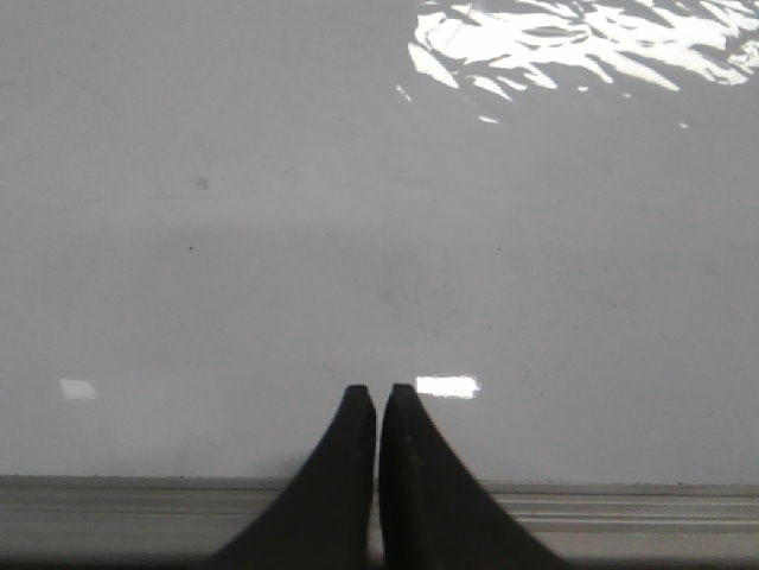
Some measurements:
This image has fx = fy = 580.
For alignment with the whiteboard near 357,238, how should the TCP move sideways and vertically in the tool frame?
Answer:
Left: 0.5 centimetres, up: 2.2 centimetres.
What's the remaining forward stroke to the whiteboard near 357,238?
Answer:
5.3 centimetres.
